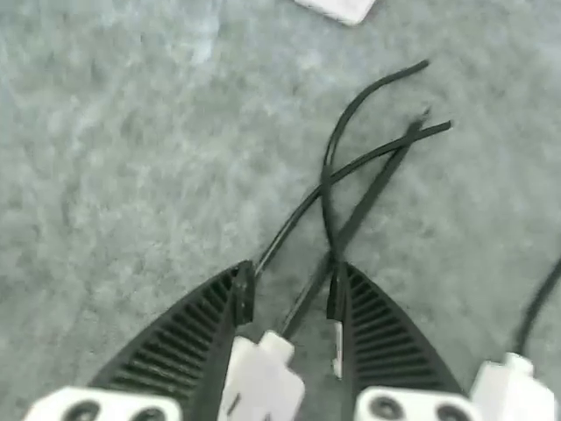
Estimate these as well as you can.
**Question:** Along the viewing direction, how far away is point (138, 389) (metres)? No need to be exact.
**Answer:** Approximately 0.08 metres.

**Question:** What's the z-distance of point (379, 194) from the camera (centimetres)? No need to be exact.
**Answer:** Somewhere near 18 centimetres.

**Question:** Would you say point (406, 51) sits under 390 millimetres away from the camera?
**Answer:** Yes.

